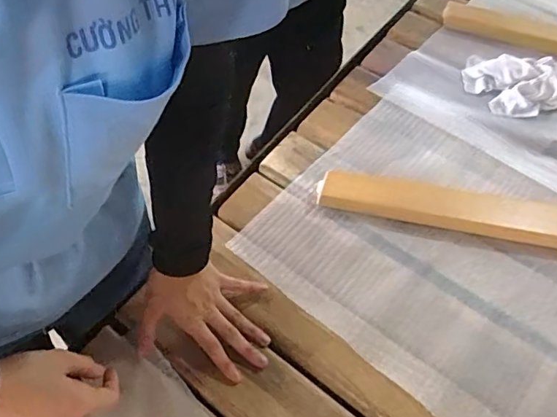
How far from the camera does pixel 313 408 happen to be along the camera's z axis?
58.2 cm

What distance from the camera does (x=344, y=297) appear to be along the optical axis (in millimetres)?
660

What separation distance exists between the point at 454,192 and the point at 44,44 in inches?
25.25

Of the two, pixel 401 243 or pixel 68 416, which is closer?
pixel 68 416

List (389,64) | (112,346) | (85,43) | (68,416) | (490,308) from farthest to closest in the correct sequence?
(389,64) > (490,308) > (112,346) > (68,416) > (85,43)

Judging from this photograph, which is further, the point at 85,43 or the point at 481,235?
the point at 481,235

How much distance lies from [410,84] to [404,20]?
197 mm

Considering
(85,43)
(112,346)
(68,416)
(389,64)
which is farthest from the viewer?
(389,64)

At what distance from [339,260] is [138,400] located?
306mm

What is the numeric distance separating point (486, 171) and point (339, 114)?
0.787 feet

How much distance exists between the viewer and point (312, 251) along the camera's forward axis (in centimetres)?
69.3

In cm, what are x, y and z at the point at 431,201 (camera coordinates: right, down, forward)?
(20.2, -1.1, 71.0)

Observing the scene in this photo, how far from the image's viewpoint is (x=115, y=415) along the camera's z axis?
1.778 feet

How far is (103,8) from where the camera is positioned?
19.7 centimetres

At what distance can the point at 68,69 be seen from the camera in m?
0.204

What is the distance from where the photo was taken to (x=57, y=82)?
0.200 meters

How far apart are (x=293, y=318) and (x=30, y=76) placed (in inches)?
19.44

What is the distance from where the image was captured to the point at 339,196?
2.396 ft

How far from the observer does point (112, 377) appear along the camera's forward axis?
19.80 inches

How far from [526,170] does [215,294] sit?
1.701 ft

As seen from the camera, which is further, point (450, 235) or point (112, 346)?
point (450, 235)

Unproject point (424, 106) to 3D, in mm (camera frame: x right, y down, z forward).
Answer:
(240, -173, 870)

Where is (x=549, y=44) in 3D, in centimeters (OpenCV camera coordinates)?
(48.6, -30.2, 96.9)
